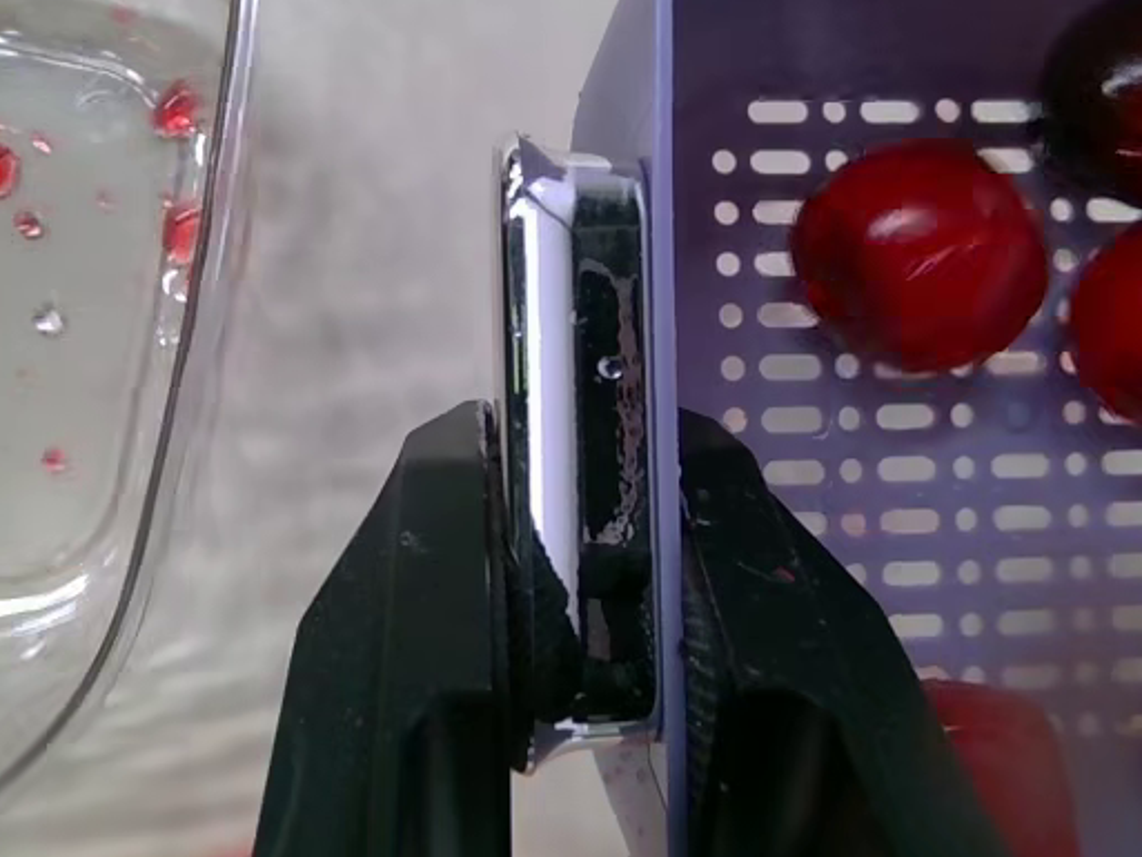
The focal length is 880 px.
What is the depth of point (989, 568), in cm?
13.2
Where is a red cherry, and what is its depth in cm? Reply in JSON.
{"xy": [916, 252], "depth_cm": 11.5}
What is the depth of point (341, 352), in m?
0.172
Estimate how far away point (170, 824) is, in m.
0.166
